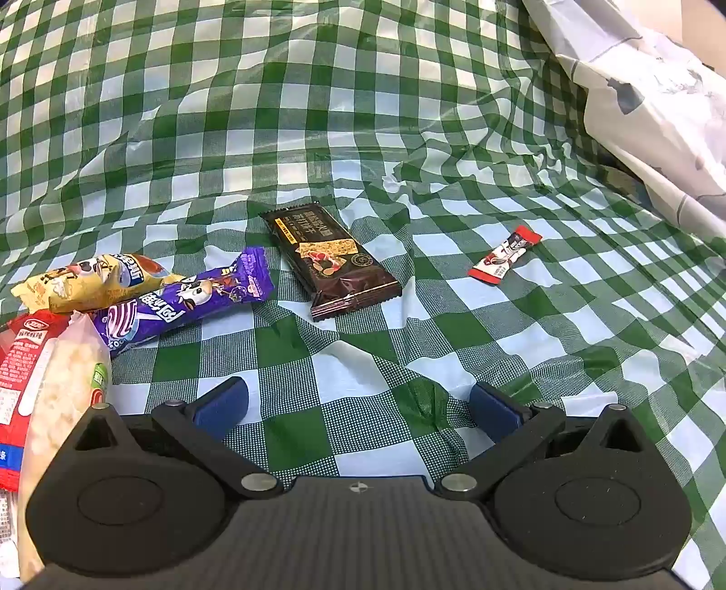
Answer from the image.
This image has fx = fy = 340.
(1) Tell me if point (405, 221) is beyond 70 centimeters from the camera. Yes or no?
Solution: no
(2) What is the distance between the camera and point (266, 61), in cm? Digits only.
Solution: 31.0
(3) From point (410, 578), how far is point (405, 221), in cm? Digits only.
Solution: 27.4
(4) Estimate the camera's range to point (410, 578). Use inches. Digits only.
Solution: 1.4
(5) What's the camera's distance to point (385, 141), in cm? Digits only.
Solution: 39.5
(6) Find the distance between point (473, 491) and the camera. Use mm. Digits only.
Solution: 54
